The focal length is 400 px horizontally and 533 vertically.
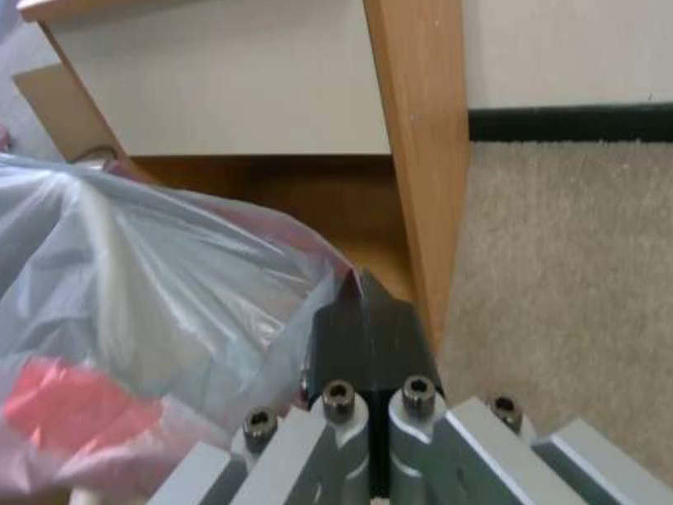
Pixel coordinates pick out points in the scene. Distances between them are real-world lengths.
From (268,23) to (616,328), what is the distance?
536mm

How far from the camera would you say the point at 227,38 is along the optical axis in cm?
37.2

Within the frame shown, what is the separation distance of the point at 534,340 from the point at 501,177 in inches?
9.99

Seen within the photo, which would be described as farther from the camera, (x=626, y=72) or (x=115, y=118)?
(x=626, y=72)

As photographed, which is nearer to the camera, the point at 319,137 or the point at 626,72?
the point at 319,137

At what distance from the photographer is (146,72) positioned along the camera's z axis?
435mm

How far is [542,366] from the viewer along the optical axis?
1.813 feet

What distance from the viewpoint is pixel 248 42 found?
367 mm

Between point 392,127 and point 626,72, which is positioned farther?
point 626,72

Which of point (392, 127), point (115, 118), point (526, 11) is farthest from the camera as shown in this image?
point (526, 11)

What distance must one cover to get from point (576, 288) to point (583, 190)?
0.156m

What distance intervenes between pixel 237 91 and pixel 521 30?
0.480 metres

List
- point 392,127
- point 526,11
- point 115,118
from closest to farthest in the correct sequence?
point 392,127
point 115,118
point 526,11

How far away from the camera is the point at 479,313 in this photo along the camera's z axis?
0.616 meters

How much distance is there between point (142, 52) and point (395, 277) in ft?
1.261

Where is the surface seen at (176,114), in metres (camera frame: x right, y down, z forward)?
(-0.185, -0.119, 0.466)

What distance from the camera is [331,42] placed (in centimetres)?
33.5

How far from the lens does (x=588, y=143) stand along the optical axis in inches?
28.59

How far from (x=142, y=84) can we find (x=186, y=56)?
82 millimetres

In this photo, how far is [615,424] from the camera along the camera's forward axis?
496 millimetres

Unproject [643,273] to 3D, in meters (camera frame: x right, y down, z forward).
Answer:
(0.441, 0.022, 0.584)

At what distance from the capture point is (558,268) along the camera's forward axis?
0.622 meters

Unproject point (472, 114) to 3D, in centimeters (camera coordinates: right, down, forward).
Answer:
(25.2, -19.2, 75.6)
